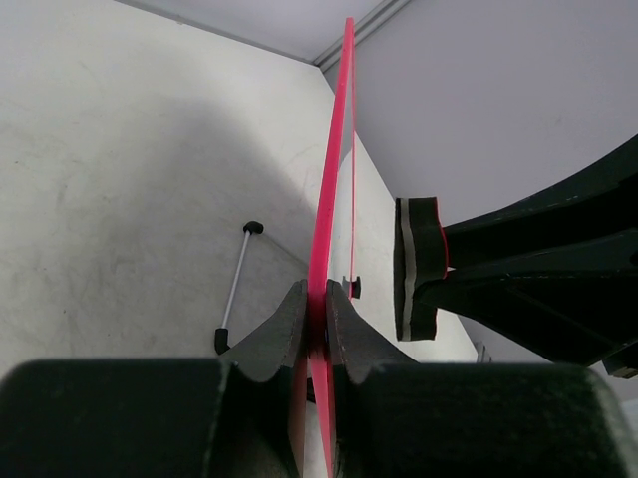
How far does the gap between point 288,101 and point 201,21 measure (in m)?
0.17

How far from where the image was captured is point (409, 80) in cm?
81.5

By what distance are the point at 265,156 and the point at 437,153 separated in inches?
17.98

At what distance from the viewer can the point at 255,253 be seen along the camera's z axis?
408 millimetres

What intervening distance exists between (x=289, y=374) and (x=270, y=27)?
70.0 centimetres

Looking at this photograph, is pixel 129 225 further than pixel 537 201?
Yes

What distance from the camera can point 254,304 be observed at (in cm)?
37.5

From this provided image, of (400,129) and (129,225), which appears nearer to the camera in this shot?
(129,225)

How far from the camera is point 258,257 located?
40.9cm

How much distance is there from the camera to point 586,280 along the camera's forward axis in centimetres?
14.1

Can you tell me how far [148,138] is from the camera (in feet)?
1.19

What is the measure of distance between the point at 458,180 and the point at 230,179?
55.6cm

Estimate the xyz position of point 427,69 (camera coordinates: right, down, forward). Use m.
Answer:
(0.216, -0.360, 0.795)

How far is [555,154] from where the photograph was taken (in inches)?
28.95

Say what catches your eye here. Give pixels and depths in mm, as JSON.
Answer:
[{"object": "board", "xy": [333, 189], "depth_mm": 162}, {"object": "thin prop leg", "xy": [239, 264], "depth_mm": 379}]

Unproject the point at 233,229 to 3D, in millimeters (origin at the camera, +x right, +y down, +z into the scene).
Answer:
(-89, -16, 398)

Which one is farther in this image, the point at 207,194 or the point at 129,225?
the point at 207,194

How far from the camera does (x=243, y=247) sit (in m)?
0.40
